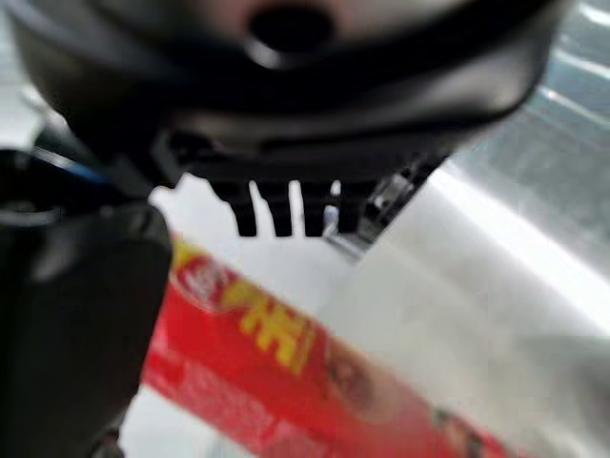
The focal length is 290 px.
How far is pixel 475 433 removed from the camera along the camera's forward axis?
14.9cm

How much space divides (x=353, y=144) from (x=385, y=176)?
20 mm

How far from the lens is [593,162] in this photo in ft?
0.567

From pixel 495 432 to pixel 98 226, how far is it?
0.198 meters

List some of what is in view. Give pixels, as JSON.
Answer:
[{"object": "red can", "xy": [315, 373]}]

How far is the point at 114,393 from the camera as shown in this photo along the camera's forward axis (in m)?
0.084

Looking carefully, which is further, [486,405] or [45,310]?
[486,405]

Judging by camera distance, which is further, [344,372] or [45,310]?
[344,372]

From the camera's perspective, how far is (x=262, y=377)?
137mm

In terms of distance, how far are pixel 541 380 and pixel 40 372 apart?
8.09 inches

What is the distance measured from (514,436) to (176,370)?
6.67 inches

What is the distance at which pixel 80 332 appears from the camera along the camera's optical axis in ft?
0.225

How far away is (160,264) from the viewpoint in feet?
0.283

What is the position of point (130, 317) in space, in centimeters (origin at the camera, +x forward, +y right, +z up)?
(8.4, -5.0, -2.2)

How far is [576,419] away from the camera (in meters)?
0.134

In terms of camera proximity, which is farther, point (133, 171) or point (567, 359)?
point (567, 359)

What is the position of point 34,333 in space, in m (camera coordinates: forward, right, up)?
(0.059, -0.055, -0.019)

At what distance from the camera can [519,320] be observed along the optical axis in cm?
17.2
